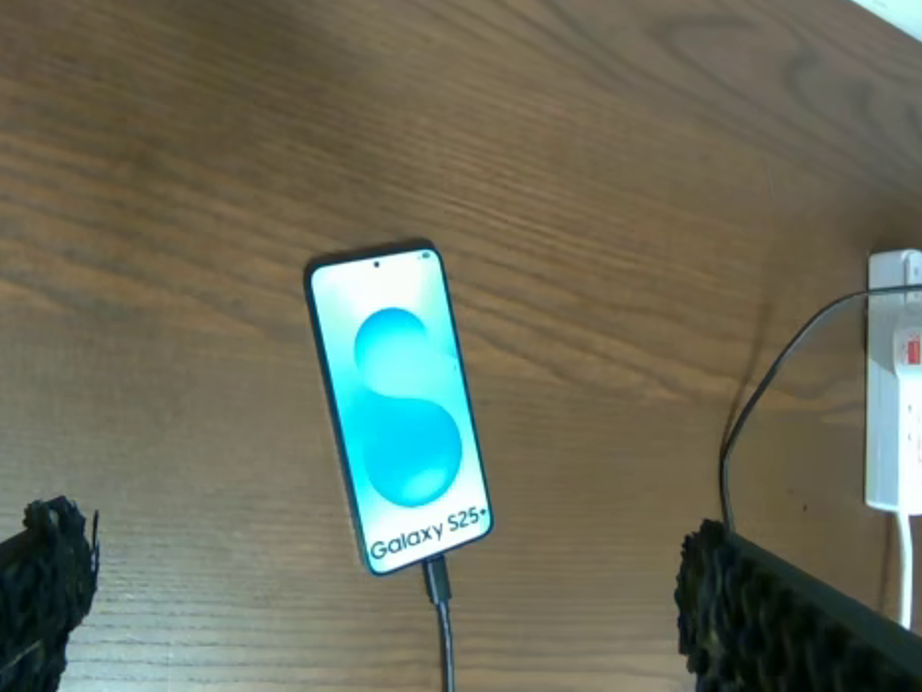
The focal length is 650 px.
### From the image, estimate how long the phone located at (377, 294) really is. Measure in inches. Tell me briefly.
About 6.3 in.

### What depth does the camera see the phone located at (377, 294) at (inches)? Tell me briefly.
12.7 in, roughly.

